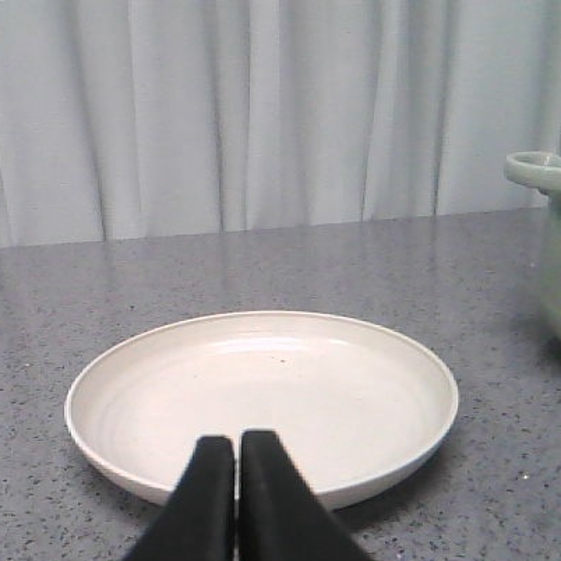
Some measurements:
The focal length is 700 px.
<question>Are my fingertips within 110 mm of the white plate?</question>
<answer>no</answer>
